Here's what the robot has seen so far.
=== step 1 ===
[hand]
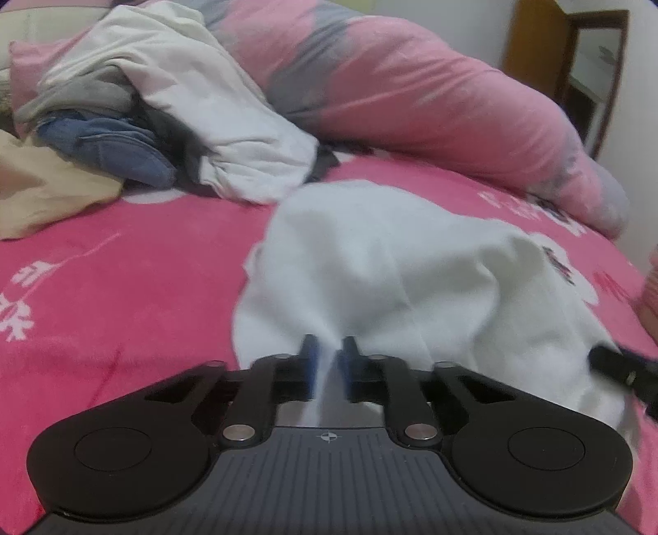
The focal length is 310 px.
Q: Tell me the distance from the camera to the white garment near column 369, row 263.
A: 149 mm
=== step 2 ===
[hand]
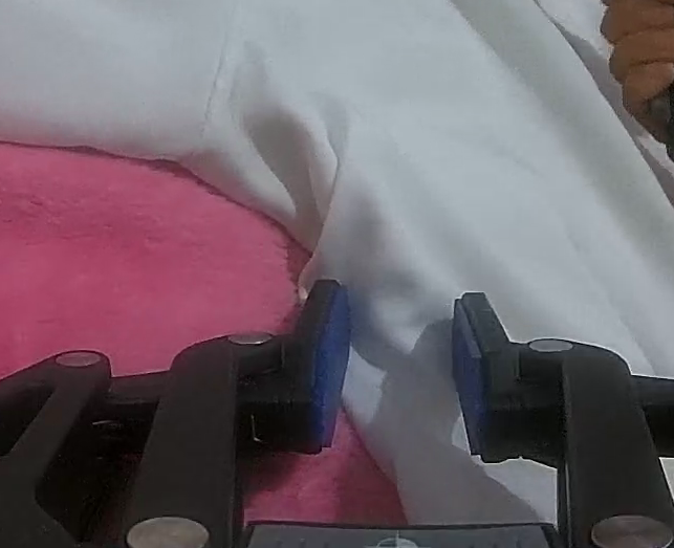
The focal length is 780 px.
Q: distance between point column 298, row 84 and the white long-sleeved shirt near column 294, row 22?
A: 31 mm
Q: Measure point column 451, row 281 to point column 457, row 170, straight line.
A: 40 mm
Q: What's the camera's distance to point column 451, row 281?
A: 158 mm
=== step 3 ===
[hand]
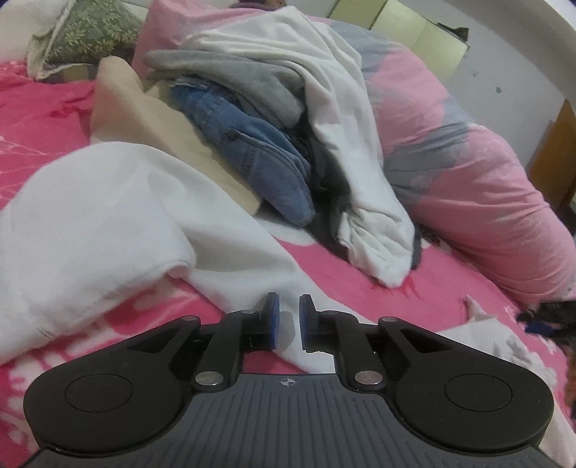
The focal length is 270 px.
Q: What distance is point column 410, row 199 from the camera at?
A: 500 mm
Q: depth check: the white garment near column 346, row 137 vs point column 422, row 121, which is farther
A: point column 422, row 121
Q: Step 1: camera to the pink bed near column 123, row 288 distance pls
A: 182 mm
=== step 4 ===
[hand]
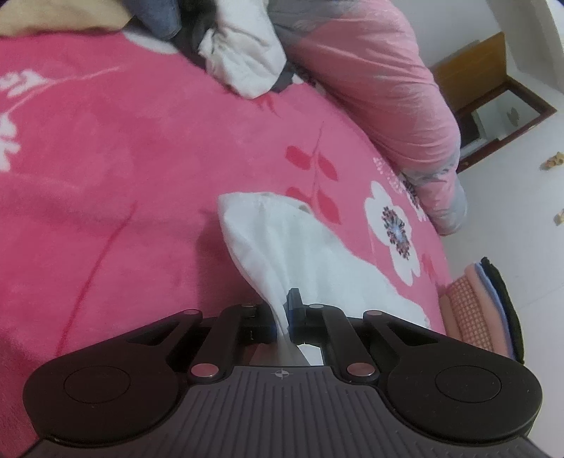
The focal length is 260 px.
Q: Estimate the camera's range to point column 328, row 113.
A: 509 mm
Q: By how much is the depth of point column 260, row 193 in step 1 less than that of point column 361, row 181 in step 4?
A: 136 mm
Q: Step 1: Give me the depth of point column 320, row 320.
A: 148 mm
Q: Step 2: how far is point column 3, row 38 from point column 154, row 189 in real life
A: 41 mm
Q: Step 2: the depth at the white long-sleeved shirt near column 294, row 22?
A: 194 mm
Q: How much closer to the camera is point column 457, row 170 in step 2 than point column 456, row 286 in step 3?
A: 220 mm
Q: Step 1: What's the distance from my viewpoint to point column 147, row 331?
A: 157 mm
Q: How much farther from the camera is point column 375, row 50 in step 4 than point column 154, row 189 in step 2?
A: 277 mm
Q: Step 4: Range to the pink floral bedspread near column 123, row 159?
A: 138 mm
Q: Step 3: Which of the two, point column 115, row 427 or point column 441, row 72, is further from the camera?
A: point column 441, row 72
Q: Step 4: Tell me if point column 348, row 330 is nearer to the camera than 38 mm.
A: no
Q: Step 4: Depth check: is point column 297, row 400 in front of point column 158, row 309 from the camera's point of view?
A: yes
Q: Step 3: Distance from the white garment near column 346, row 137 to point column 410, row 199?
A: 258 mm
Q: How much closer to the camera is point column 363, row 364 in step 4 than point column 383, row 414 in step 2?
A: 75 mm
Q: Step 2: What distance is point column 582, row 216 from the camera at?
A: 213 mm
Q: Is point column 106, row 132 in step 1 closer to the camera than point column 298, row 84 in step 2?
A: no
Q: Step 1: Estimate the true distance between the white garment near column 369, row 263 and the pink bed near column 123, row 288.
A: 169 mm
